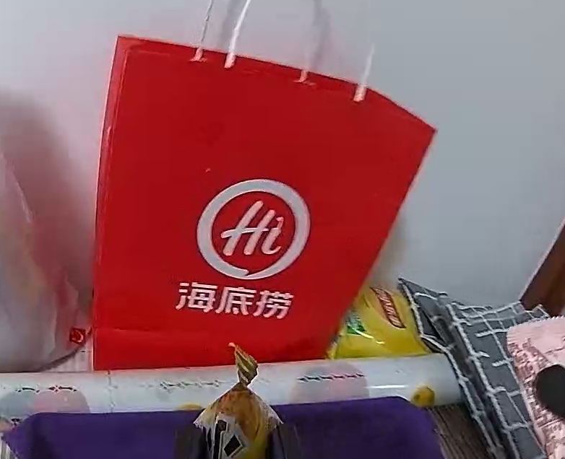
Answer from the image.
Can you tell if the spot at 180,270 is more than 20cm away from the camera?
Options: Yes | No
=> Yes
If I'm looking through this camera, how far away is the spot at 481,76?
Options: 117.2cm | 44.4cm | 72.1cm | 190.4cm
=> 44.4cm
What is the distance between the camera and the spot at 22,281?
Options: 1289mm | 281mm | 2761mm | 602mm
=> 281mm
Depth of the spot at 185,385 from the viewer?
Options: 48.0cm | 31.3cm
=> 31.3cm
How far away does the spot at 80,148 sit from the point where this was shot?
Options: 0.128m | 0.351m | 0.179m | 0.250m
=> 0.351m
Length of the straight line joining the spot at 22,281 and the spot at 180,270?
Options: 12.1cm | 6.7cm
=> 12.1cm
